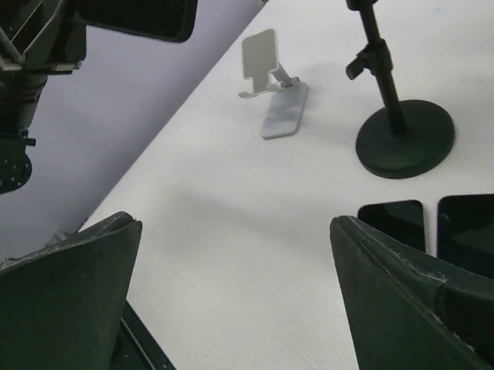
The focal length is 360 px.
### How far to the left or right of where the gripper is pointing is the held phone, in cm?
left by 8.2

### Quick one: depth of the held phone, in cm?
27.3

